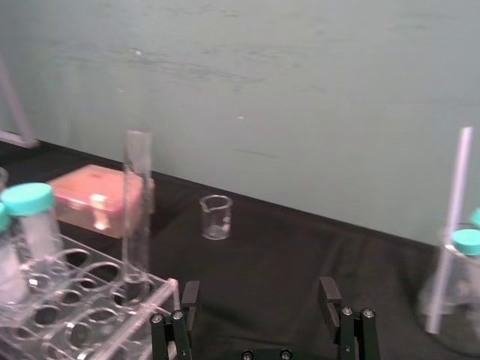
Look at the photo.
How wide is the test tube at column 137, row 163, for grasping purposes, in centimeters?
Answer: 1.7 cm
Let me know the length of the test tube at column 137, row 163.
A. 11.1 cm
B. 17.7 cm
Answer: A.
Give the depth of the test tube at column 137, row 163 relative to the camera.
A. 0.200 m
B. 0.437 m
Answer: A.
